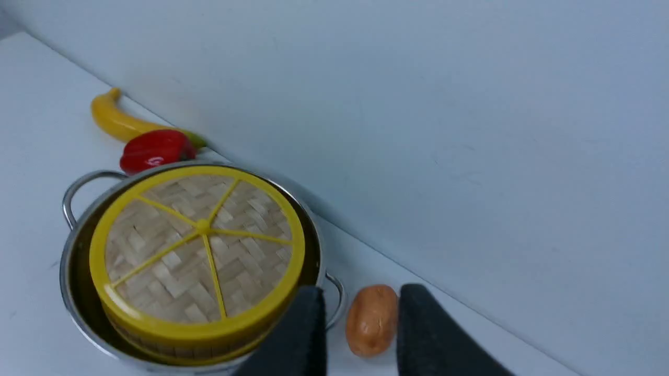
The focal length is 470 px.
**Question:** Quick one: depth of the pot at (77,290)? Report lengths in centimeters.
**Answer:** 47.3 centimeters

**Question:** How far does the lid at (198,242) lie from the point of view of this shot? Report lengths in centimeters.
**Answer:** 50.3 centimeters

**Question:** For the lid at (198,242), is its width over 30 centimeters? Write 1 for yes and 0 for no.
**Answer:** 0

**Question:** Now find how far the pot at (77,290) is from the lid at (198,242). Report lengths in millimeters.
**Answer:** 123 millimeters

